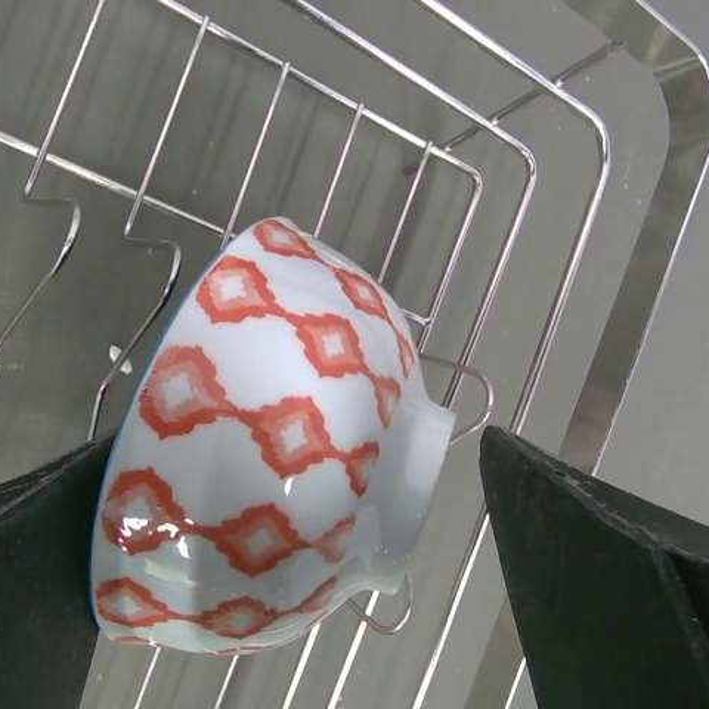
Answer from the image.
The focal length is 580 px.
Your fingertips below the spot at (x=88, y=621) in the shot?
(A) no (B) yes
(A)
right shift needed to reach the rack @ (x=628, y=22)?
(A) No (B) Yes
(B)
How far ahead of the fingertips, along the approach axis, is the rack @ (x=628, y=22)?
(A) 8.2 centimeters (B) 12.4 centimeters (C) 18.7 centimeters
(A)
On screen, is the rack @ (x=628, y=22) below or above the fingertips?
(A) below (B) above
(B)
